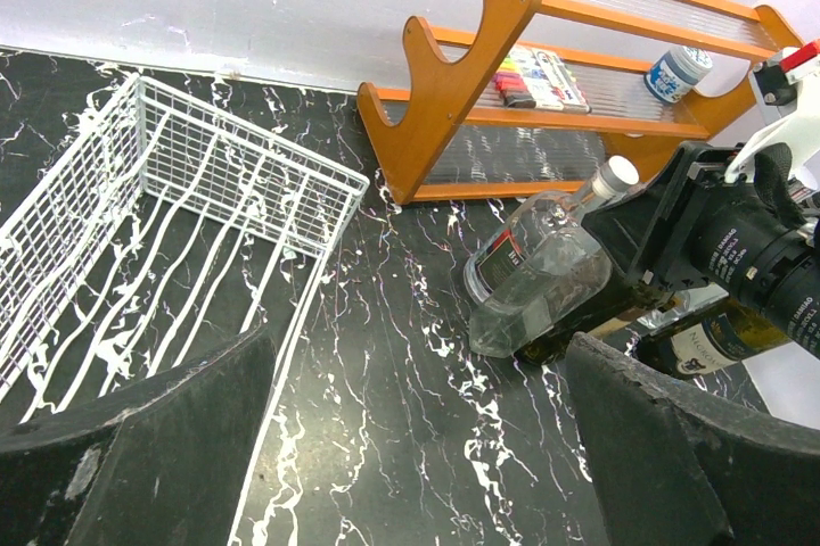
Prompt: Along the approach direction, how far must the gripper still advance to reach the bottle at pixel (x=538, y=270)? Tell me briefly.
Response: 256 mm along the approach axis.

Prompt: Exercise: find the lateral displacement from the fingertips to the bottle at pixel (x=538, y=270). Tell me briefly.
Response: 122 mm right, approximately.

